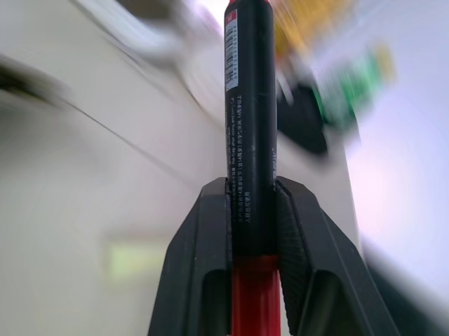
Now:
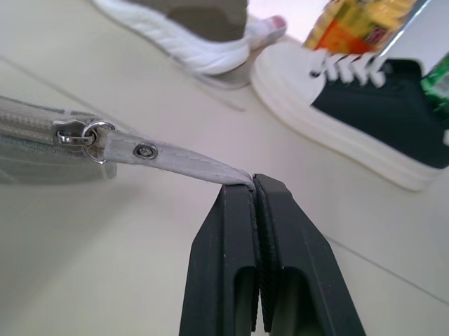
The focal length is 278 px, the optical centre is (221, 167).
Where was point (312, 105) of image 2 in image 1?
hidden
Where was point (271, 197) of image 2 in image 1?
on the gripper
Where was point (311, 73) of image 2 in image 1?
hidden
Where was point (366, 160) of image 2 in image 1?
hidden
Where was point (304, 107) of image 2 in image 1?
hidden
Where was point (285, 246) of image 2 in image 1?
on the gripper
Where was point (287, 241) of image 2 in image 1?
on the gripper
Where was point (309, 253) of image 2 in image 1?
on the gripper
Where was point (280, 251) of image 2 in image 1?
on the gripper
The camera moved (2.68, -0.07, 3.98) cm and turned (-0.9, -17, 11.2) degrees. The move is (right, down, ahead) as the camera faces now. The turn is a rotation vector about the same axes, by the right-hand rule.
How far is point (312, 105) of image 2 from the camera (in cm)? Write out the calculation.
Same point in image 1: hidden, so can't triangulate
Estimated depth ≈ 30.8 cm
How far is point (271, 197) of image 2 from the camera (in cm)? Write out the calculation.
Same point in image 1: it moves with the camera, so can't triangulate
Estimated depth ≈ 7.5 cm
